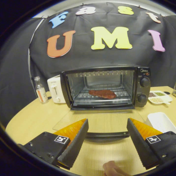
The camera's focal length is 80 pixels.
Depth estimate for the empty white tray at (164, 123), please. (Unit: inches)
4.7 inches
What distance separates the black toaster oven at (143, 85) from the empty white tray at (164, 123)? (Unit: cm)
17.0 centimeters
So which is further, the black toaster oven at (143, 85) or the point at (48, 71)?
the point at (48, 71)
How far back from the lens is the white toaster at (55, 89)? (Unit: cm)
39.1 centimeters
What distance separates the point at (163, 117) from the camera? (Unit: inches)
5.5 inches
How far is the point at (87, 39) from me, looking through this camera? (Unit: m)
0.559 meters
